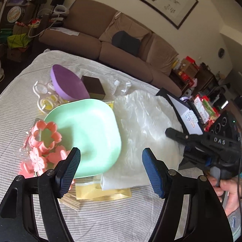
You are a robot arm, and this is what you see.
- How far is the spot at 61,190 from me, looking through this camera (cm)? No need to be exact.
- Around 6 centimetres.
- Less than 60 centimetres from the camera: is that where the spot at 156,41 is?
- No.
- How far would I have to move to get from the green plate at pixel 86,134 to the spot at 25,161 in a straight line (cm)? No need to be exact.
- Around 14 centimetres.
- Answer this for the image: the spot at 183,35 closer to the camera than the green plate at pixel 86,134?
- No.
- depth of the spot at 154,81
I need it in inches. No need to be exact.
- Around 49 inches.
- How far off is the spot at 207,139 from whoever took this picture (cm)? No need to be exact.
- Around 14 centimetres.
